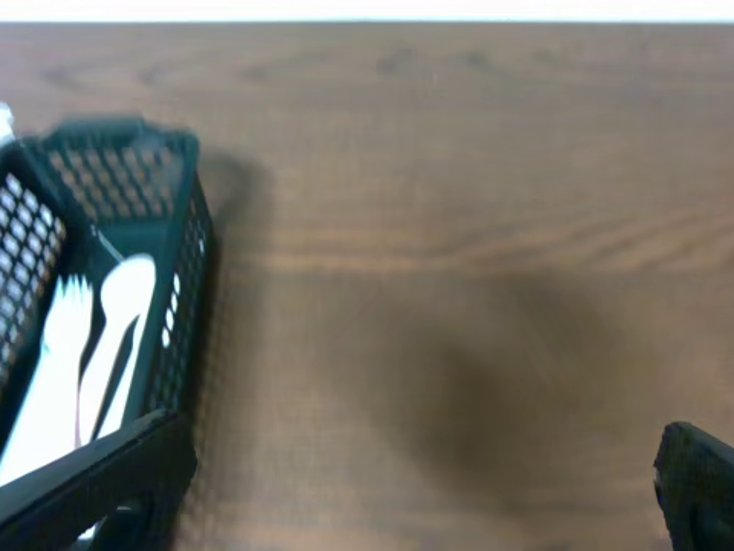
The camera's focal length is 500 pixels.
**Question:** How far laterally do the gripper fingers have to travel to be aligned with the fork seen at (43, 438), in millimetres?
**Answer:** Roughly 219 mm to the left.

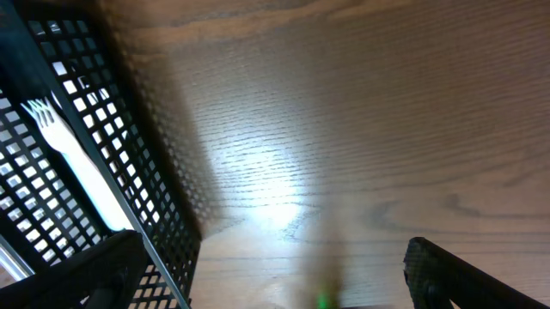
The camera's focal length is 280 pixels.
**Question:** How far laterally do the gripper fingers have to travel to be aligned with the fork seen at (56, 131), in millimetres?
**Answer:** Roughly 201 mm to the left.

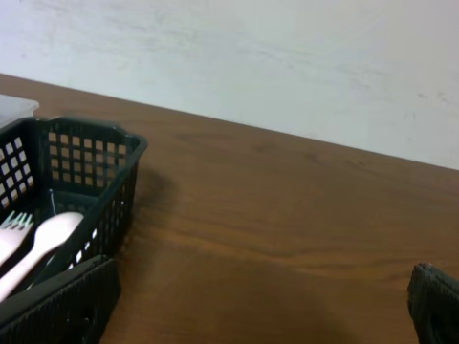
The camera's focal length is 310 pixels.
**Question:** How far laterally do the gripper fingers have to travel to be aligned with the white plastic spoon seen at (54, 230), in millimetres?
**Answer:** Roughly 192 mm to the left.

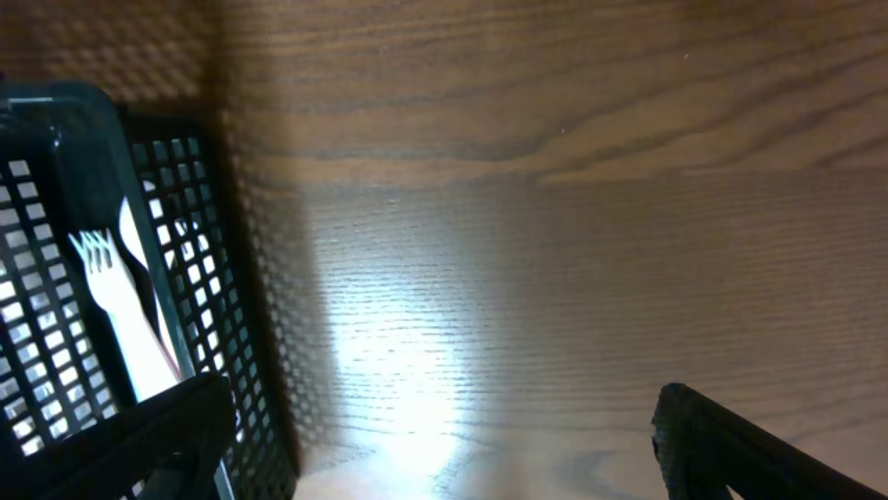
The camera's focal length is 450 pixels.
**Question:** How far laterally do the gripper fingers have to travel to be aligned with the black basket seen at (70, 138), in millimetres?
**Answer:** Roughly 216 mm to the left.

